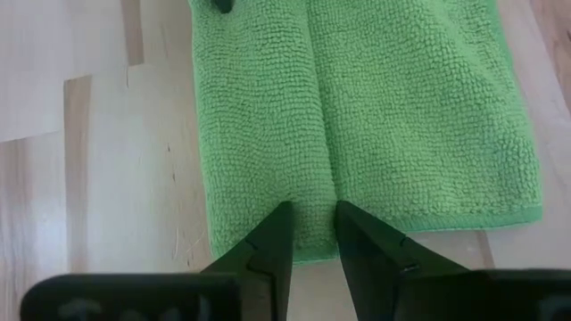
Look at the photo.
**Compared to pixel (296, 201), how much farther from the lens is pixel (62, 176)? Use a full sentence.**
The offset in depth of pixel (62, 176) relative to pixel (296, 201) is 3.3 centimetres.

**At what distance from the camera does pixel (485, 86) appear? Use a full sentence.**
Looking through the camera, pixel (485, 86) is about 11.2 centimetres away.

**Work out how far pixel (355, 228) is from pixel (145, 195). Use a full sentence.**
A string stretched from pixel (355, 228) to pixel (145, 195) would measure 9.9 centimetres.

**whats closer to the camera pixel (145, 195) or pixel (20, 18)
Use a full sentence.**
Of pixel (20, 18) and pixel (145, 195), the one nearer the lens is pixel (145, 195).

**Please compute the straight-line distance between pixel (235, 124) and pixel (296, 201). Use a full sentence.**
Taking depth into account, pixel (235, 124) and pixel (296, 201) are 3.8 centimetres apart.

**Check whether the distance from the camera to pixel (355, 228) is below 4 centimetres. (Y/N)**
N

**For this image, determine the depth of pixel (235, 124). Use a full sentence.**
The camera sees pixel (235, 124) at a depth of 11.2 centimetres.

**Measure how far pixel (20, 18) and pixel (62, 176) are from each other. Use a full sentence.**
The distance from pixel (20, 18) to pixel (62, 176) is 9.7 centimetres.

